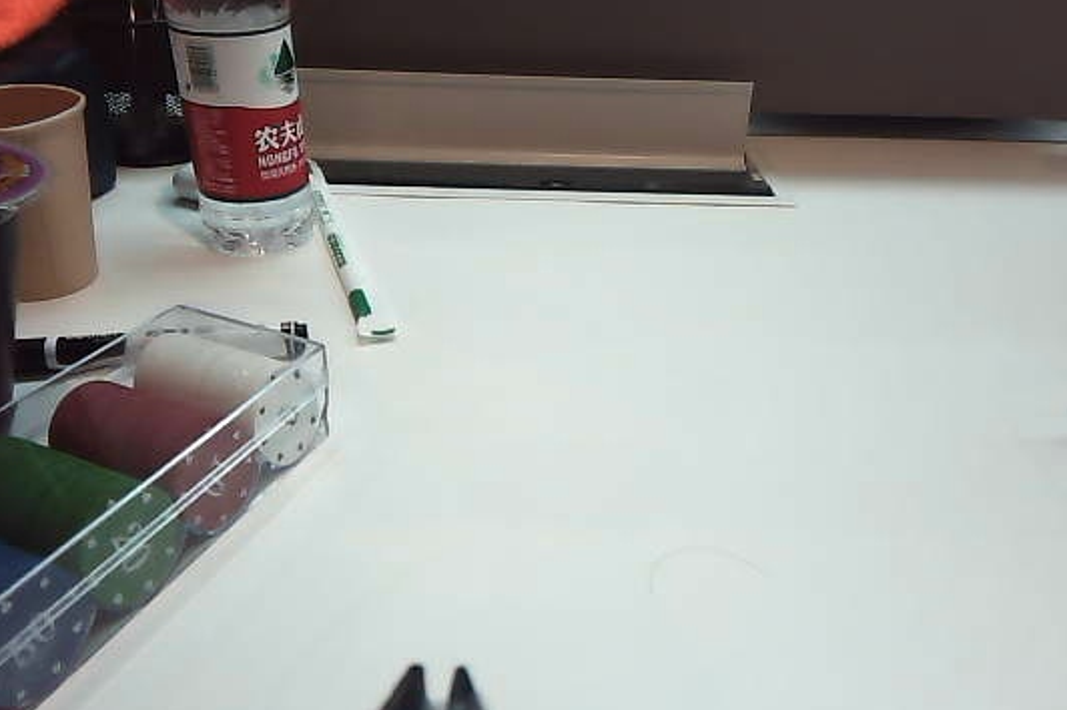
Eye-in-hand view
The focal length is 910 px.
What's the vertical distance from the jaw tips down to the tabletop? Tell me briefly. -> The drop is 0.14 m.
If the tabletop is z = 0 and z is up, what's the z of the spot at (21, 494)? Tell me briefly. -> Its height is 0.04 m.
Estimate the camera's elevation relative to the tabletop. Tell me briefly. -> The camera is at 0.23 m.
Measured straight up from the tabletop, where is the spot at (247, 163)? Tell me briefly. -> Its height is 0.06 m.
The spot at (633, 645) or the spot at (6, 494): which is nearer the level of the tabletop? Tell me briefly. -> It's the spot at (633, 645).
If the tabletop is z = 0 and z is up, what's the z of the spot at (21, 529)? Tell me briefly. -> Its height is 0.03 m.
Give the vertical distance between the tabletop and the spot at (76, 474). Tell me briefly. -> It's 0.04 m up.
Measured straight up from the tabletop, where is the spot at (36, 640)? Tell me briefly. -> Its height is 0.02 m.
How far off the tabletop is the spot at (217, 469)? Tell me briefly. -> It's 0.03 m up.
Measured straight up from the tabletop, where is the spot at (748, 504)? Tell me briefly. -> It's 0.00 m up.
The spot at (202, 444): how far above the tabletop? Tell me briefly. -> It's 0.04 m up.
